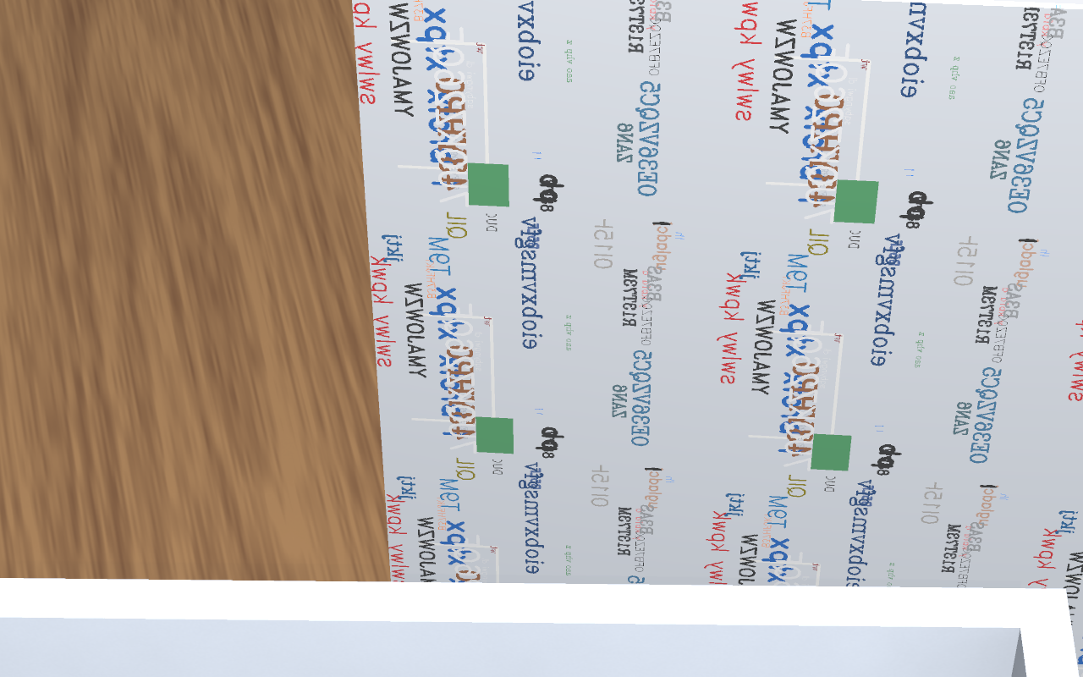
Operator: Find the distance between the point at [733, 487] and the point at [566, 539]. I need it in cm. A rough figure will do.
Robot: 5
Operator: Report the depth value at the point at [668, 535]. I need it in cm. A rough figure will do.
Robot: 75
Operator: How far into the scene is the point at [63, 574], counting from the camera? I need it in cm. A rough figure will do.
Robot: 90
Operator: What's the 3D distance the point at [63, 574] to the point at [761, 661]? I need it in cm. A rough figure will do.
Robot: 31
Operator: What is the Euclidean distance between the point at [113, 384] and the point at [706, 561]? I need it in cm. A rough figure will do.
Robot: 28
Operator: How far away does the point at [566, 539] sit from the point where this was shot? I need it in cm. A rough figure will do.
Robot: 76
